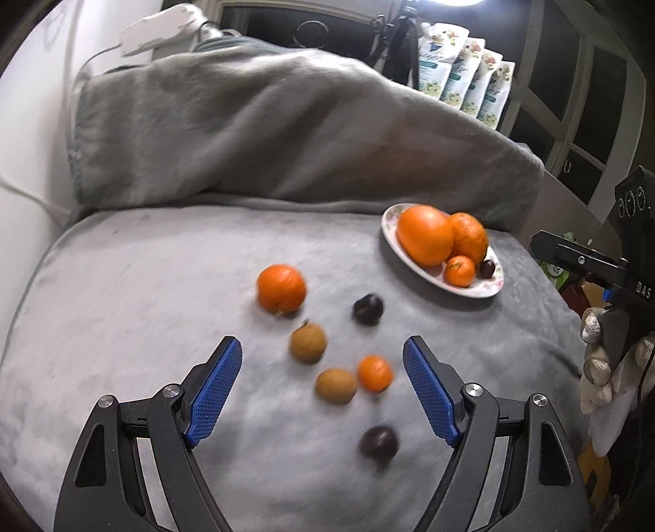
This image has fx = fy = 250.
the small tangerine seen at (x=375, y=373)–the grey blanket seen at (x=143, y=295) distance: 20.4 cm
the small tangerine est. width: 2.6 cm
